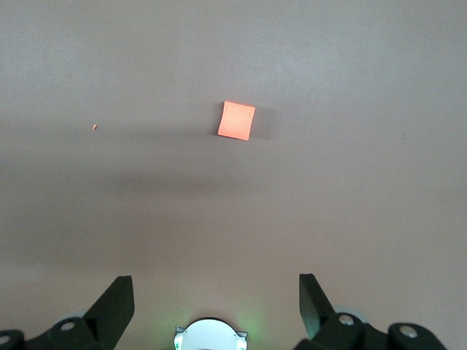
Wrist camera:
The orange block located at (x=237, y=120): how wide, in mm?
57 mm.

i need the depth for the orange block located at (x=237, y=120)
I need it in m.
0.534 m.

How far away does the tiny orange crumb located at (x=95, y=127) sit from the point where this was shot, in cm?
59.9 cm.

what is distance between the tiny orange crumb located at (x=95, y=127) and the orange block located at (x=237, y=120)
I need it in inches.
12.1 in.

